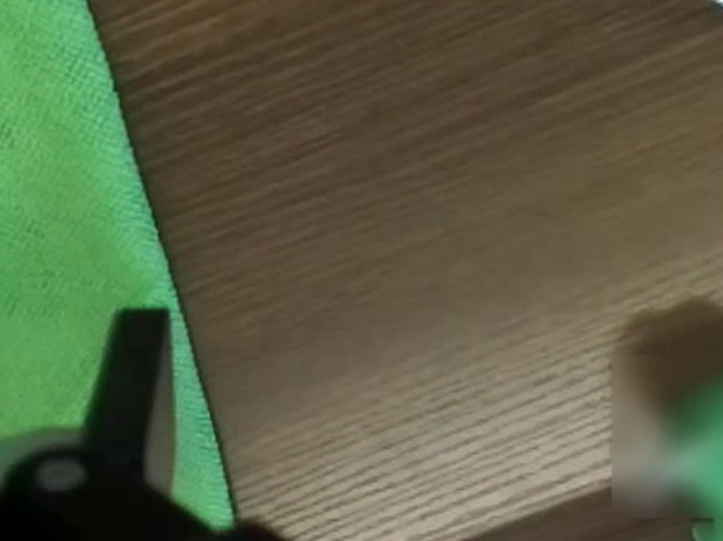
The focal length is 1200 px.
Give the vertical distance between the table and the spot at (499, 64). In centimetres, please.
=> About 0.0 cm
